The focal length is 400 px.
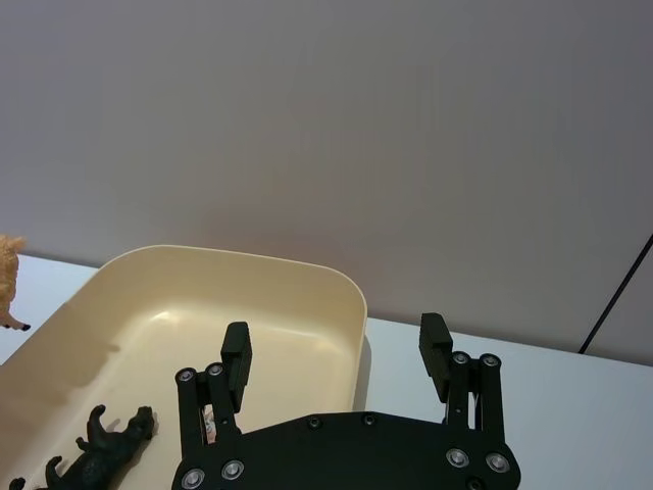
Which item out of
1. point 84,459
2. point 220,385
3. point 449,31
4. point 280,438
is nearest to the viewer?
point 280,438

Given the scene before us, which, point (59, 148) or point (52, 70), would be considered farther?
point (59, 148)

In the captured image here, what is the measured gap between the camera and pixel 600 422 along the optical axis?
0.337 meters

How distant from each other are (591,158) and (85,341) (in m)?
0.439

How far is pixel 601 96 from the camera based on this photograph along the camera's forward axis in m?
0.263

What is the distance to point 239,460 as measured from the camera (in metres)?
0.101

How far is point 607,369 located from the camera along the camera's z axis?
373 mm

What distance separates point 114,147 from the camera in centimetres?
37.0

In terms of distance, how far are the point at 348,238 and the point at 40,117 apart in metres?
0.307

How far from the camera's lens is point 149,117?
0.342 metres

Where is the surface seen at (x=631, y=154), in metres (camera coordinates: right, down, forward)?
(0.213, -0.064, 0.280)

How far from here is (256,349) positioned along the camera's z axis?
1.277ft

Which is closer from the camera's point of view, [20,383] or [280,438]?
[280,438]

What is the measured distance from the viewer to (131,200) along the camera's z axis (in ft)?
1.337

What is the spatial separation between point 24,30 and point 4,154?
14.8 centimetres

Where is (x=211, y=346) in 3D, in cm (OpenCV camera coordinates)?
(-11.5, 10.0, 39.3)

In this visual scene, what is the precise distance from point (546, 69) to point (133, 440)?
400 millimetres

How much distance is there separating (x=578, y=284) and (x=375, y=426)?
31.8 centimetres

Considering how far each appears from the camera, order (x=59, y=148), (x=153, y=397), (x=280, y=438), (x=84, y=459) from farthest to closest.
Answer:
(x=59, y=148) → (x=153, y=397) → (x=84, y=459) → (x=280, y=438)

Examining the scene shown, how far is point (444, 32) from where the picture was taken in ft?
0.848

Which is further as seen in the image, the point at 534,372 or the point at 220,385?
the point at 534,372

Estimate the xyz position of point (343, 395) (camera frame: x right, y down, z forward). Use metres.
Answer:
(0.013, 0.133, 0.352)

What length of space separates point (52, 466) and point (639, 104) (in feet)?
1.590
